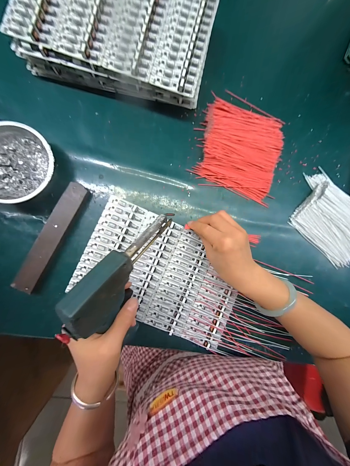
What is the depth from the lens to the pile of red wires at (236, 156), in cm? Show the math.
Opposite edges: (196, 128), (279, 161)
Real size across the line of sight: about 17.5 cm
Apparent size = sqrt((279 - 196)^2 + (161 - 128)^2) = 89 px
Focal length: about 170 px
Distance from the camera = focal length * real size / apparent size = 170 * 17.5 / 89 = 33.4 cm
